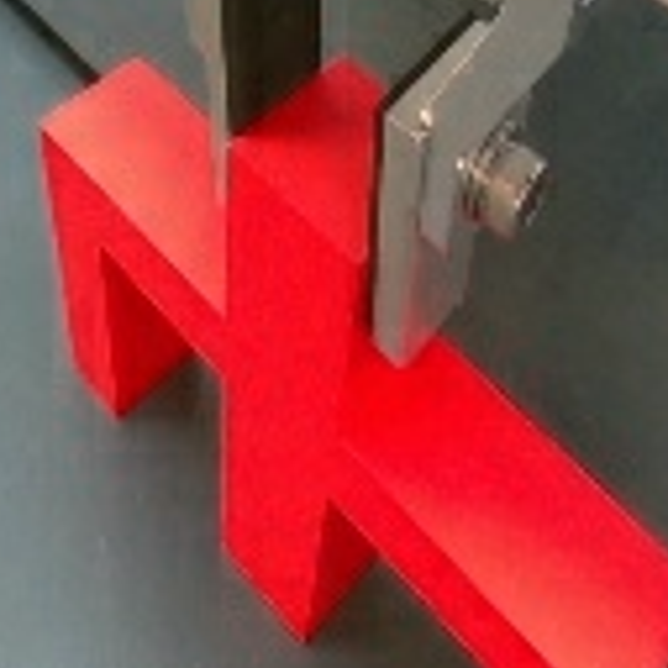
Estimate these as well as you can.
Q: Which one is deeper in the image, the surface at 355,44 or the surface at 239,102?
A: The surface at 355,44
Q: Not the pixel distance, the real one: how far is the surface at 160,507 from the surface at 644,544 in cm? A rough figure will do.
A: 12 cm
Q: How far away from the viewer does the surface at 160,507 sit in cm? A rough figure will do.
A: 22 cm
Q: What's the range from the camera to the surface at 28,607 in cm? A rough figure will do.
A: 20 cm
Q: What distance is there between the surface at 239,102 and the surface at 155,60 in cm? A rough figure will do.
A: 15 cm
